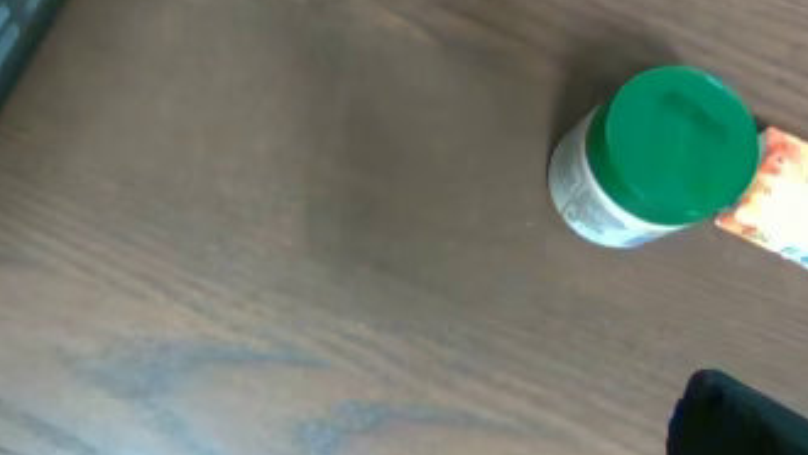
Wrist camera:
- Planning a pinch grasp: is the jar at <652, 167> narrower than the 3.2 centimetres finger gap? Write 1 for yes and 0 for no.
- 0
- Could you tell me how long the jar at <652, 167> is in the real world? Measure in centimeters.
- About 9.6 centimetres.
